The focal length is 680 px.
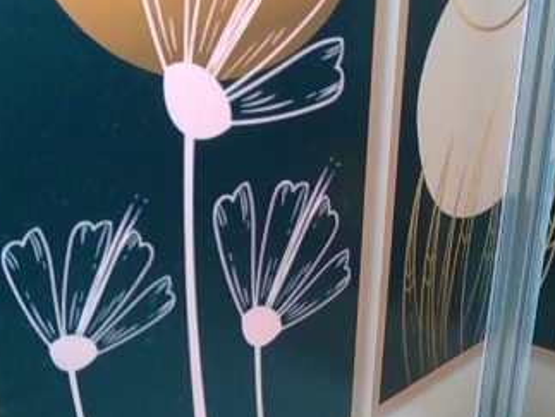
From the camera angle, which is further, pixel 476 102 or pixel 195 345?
pixel 476 102

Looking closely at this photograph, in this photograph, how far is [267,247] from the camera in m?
0.481

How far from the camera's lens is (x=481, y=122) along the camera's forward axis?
0.668 m

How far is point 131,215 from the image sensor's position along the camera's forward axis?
0.395 m

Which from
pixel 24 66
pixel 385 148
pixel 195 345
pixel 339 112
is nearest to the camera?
pixel 24 66

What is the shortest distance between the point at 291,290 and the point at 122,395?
151 millimetres

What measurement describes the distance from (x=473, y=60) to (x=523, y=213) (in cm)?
19.9

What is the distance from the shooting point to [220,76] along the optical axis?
0.421m

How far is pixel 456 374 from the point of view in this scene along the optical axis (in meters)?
0.748

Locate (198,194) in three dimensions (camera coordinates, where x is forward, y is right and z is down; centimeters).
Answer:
(42.6, -4.8, -0.8)

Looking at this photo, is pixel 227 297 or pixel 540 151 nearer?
pixel 227 297

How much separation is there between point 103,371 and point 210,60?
19.4 cm

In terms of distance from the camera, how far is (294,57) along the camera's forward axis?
463mm

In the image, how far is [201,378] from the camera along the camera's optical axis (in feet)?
1.503

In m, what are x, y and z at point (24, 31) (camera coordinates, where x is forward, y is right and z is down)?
(0.332, -0.118, -0.082)

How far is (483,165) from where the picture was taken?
69.0 centimetres

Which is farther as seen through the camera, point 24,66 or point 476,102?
point 476,102

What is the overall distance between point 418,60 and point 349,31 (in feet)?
0.318

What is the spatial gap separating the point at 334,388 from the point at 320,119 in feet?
0.767

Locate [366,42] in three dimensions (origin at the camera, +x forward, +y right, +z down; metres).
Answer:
(0.516, 0.068, -0.125)

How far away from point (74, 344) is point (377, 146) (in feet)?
0.938

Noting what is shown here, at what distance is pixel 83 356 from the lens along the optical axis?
0.388 meters

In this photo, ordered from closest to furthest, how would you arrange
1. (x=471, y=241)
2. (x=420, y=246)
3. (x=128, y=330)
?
(x=128, y=330) < (x=420, y=246) < (x=471, y=241)
